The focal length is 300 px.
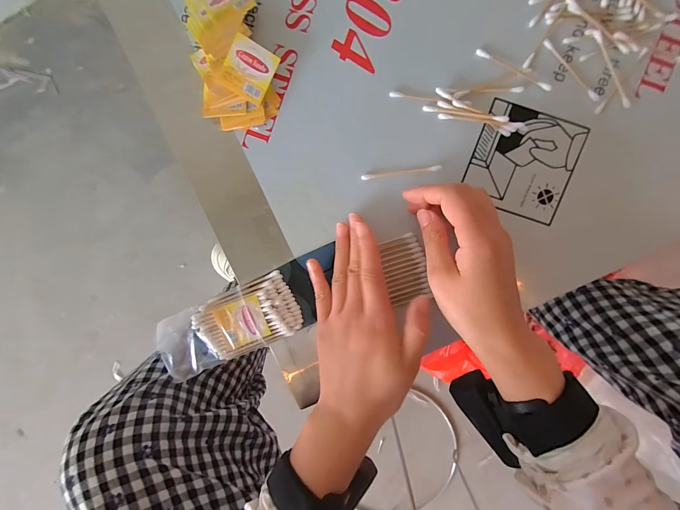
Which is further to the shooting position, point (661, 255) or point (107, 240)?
point (107, 240)

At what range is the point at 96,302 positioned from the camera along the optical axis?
0.76m

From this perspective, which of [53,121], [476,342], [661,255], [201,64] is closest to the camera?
[476,342]

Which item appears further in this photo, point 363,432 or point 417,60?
point 417,60

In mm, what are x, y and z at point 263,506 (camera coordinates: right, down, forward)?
(-55, 180, 213)

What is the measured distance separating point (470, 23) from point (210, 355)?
37.7 cm

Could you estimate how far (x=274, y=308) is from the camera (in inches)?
10.67

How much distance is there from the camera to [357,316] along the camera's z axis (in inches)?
9.35

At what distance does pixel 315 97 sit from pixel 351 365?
234mm

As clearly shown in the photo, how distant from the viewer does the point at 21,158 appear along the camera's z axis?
0.69 metres

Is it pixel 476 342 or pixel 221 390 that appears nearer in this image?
pixel 476 342

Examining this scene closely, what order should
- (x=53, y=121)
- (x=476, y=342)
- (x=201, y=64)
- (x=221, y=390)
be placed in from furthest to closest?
(x=53, y=121)
(x=221, y=390)
(x=201, y=64)
(x=476, y=342)

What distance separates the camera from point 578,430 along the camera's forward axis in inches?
7.30

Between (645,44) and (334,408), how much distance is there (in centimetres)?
40.3

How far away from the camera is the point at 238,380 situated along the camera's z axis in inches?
15.47

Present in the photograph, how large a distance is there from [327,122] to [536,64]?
0.623 feet

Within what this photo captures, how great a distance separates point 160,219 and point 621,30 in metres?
0.83

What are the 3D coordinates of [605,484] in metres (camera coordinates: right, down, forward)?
(0.155, 0.134, 0.173)

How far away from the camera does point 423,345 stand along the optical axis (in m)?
0.22

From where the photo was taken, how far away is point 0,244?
77.3 cm

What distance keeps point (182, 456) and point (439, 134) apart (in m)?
0.38

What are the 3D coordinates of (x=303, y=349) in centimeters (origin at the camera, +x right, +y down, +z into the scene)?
(-3.5, 9.1, 28.4)

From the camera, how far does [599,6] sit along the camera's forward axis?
25.2 centimetres
